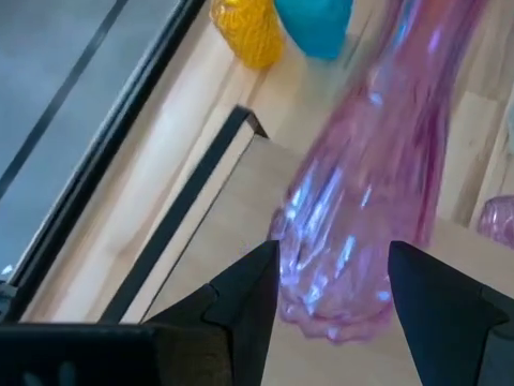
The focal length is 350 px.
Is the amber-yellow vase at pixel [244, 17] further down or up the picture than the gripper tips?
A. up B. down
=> A.
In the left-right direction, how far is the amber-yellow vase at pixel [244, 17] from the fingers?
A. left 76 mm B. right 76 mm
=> A.
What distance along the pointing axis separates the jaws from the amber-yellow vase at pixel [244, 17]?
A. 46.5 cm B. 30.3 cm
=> B.
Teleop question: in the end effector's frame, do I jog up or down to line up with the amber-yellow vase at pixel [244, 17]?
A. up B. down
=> A.
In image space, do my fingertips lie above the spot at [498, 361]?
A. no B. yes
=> B.
